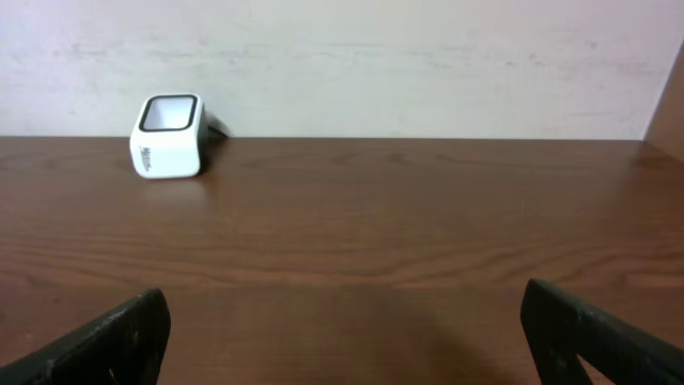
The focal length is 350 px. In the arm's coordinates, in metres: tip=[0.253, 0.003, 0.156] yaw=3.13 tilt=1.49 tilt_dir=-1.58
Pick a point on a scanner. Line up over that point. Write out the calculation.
Scanner: pixel (167, 136)
Going straight down, the gripper lands: below the image
Error right in the image ≈ -0.227 m
Error up in the image ≈ 0.360 m
Image right, in the arm's axes = (cos(yaw), sin(yaw)) = (cos(3.13), sin(3.13)) = (-1.000, 0.012)
Image up, in the arm's axes = (-sin(yaw), cos(yaw)) = (-0.012, -1.000)
Move = error right × image right + error up × image up = -0.227 × (-1.000, 0.012) + 0.360 × (-0.012, -1.000) = (0.223, -0.363) m
Goal = tip + move = (0.253, 0.003) + (0.223, -0.363) = (0.476, -0.360) m
Length of the move = √(0.223² + (-0.363)²) = 0.426 m
Already lined up (within 0.02 m)? 0.426 ≥ 0.02, so no
